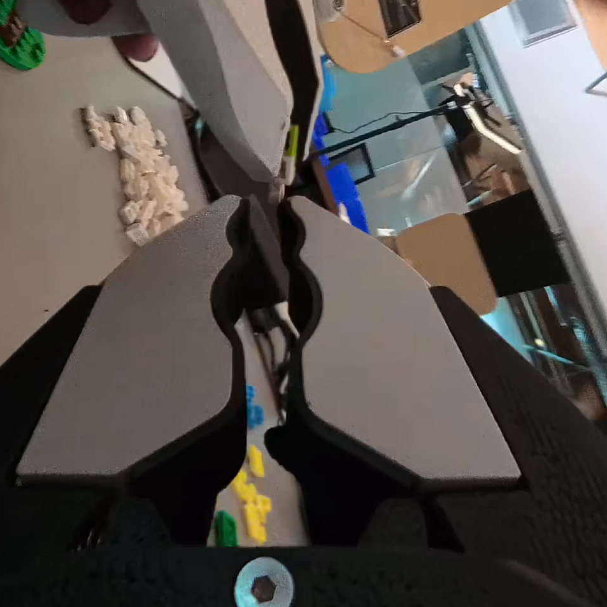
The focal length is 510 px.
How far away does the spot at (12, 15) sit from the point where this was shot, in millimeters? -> 179 mm.
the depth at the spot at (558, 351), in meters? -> 4.104 m.
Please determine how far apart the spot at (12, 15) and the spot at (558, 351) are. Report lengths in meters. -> 4.431 m.
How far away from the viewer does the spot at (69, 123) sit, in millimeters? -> 220 mm.
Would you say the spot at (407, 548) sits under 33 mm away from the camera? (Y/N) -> N.
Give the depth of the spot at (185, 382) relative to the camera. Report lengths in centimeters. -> 7.8 cm.
